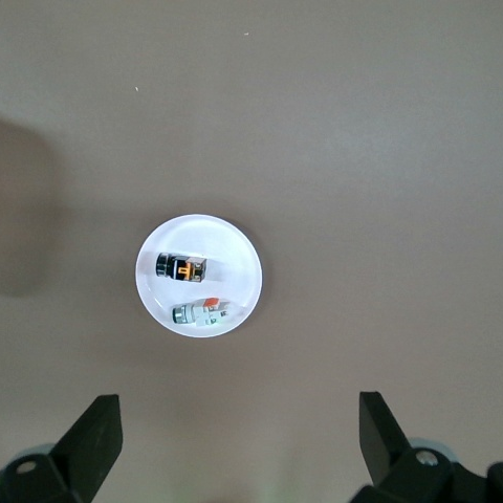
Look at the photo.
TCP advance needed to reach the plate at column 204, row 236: 43 cm
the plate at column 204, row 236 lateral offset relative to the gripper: 7 cm to the left
